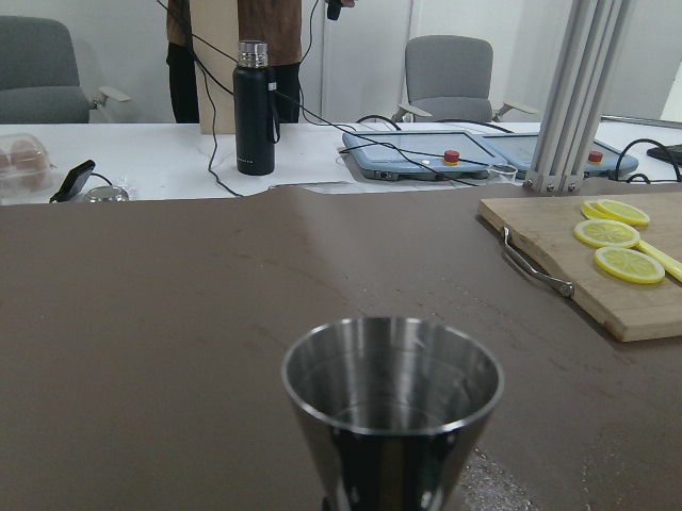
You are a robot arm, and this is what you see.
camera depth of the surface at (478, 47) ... 2.141 meters
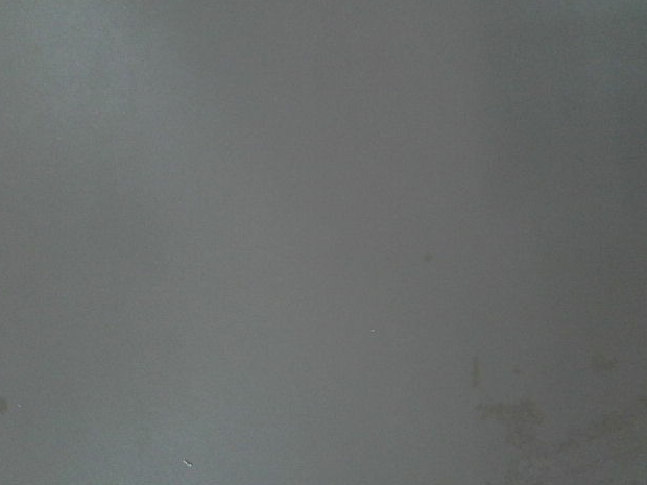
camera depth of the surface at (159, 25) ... 0.371 meters
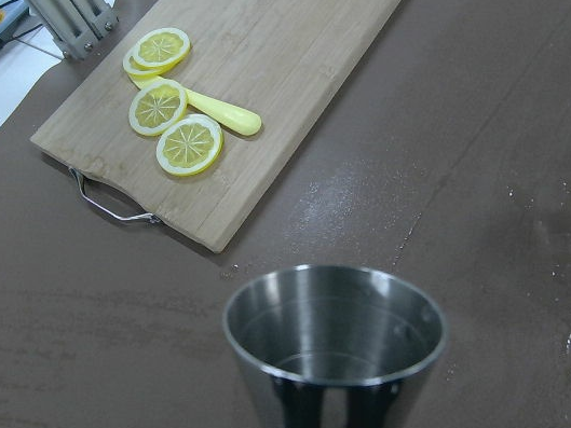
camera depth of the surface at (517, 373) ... 0.312 meters
